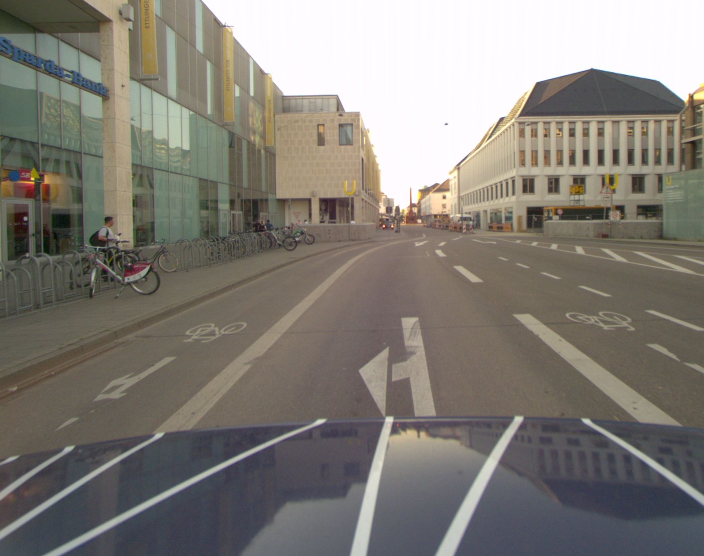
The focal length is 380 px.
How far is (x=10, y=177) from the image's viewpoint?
47.6 ft

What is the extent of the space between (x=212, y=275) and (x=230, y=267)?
7.33 ft

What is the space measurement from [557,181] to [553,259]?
41.1 metres

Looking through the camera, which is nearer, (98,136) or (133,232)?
(133,232)

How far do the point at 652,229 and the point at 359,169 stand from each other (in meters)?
29.0

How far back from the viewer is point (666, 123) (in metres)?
38.2

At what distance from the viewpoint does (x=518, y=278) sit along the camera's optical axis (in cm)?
930

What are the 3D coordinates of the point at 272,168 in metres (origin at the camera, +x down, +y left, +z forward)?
(-12.74, 9.04, 44.22)

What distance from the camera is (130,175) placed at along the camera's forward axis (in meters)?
15.8

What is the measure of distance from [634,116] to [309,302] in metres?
48.6

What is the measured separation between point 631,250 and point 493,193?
127 feet

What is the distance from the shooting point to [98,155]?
18.5 meters

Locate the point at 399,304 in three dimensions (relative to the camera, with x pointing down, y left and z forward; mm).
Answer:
(475, -942, 7286)

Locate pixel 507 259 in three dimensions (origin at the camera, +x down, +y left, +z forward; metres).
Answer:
(-0.67, -5.61, 13.20)

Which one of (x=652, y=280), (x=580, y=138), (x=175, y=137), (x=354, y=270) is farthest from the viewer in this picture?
(x=580, y=138)

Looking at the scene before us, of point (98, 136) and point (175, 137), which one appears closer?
point (98, 136)

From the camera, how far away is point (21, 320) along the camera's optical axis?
754 centimetres

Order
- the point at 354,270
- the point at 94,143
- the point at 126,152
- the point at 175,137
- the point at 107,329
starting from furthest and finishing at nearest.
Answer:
the point at 175,137, the point at 94,143, the point at 126,152, the point at 354,270, the point at 107,329

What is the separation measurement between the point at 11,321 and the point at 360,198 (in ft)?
125

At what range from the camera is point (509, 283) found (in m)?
8.66

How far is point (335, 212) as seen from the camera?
47.5m

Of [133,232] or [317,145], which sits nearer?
[133,232]

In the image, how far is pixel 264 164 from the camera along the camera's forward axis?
4429 cm
